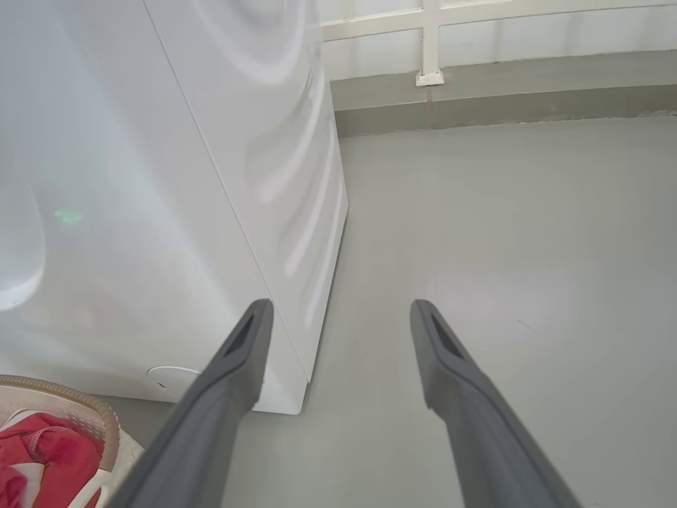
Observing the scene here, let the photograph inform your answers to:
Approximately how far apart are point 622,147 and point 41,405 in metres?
1.17

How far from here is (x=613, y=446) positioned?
369 millimetres

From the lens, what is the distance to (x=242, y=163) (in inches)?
10.91

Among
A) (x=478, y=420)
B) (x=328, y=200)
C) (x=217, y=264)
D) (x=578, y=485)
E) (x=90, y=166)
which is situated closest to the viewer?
(x=478, y=420)

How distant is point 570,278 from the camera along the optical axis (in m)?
0.55

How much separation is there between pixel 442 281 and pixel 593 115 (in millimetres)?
683

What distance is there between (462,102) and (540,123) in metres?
0.21

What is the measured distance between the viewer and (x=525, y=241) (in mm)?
629

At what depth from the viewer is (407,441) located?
402 millimetres

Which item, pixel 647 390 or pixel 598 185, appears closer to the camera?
pixel 647 390

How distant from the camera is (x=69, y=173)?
192mm

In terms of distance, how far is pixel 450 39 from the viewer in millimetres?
1020

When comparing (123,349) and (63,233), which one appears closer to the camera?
(63,233)

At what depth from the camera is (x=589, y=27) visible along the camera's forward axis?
959mm

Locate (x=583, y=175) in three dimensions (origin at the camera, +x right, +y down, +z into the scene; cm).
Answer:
(52.1, -16.7, 75.4)

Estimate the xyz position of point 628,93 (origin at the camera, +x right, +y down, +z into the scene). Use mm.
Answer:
(701, -388, 856)

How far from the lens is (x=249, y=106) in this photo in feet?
0.94

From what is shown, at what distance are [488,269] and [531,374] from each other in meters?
0.20

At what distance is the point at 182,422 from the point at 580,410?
1.614 ft

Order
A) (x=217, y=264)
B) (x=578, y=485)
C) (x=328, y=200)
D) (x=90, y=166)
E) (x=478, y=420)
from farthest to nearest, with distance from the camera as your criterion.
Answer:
1. (x=328, y=200)
2. (x=578, y=485)
3. (x=217, y=264)
4. (x=90, y=166)
5. (x=478, y=420)

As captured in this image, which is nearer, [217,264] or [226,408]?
[226,408]

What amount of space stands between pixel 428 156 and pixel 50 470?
909 millimetres

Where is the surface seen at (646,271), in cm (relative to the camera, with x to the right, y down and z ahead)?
(48.6, 2.7, 54.3)
